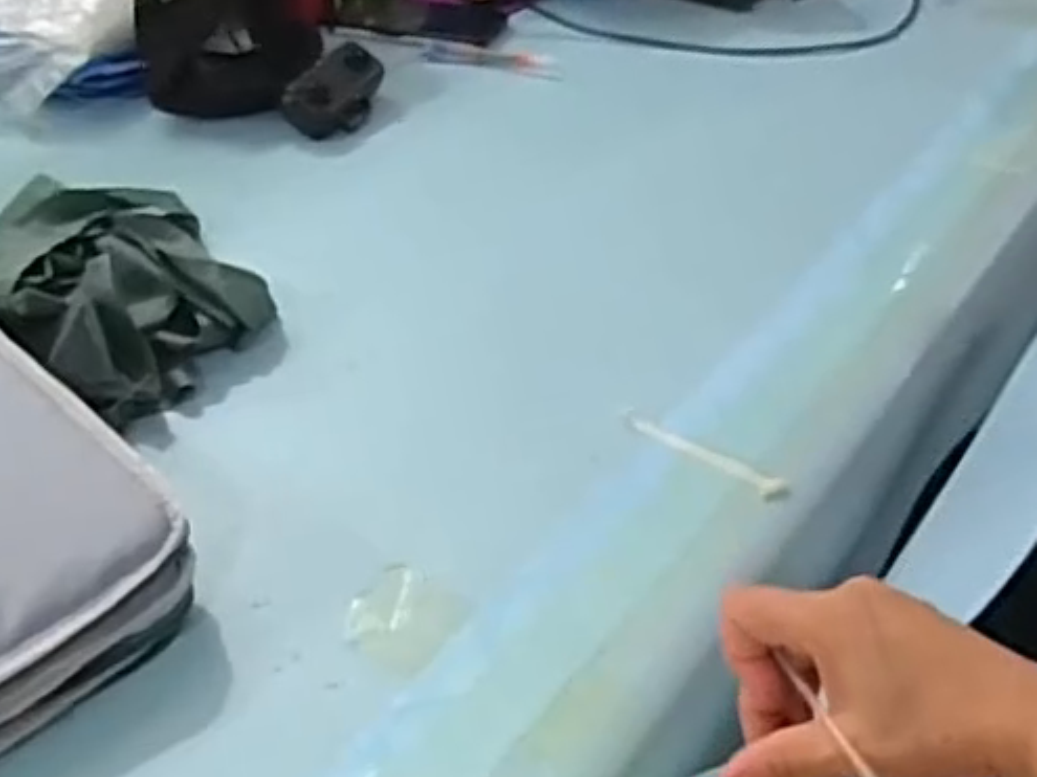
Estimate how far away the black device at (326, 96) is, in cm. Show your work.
Edge pixels: (296, 131), (375, 55)
Real size ≈ 9.3 cm
Apparent size = √((375 - 296)² + (131 - 55)²) = 110 px
Focal length ≈ 1180 px
Depth = focal length × real size / apparent size = 1180 × 9.3 / 110 = 99.8 cm
